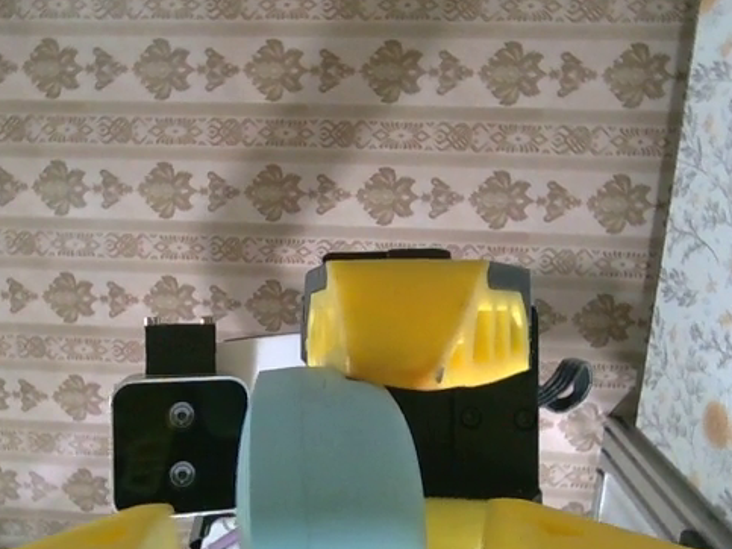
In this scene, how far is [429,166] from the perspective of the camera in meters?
0.72

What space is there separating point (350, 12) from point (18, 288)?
0.55 meters

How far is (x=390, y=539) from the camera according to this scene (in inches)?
3.40

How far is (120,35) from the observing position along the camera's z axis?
695mm

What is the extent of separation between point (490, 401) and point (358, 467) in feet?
0.29

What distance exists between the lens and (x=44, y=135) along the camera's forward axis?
0.72m

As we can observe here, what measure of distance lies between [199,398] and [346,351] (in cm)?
7.6

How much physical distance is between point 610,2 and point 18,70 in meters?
0.69

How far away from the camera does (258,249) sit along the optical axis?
74.0cm

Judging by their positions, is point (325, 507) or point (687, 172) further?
point (687, 172)

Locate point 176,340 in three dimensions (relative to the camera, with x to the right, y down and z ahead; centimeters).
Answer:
(-6.1, 2.1, 18.7)

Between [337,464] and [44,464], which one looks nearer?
[337,464]

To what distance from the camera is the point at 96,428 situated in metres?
0.79

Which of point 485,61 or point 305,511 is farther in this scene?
point 485,61

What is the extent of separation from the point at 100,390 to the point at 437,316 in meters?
0.77

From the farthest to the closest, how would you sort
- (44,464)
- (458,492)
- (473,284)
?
(44,464), (458,492), (473,284)

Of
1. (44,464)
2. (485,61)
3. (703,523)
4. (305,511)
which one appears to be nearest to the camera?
(305,511)

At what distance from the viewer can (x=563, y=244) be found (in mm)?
730

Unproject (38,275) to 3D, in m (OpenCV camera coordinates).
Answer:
(-0.434, 0.000, 0.754)

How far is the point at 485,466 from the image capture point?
0.17 meters

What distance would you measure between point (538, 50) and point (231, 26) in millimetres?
353

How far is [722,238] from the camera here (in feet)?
1.76

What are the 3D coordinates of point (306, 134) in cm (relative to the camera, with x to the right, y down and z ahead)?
(-7.1, -16.7, 71.3)
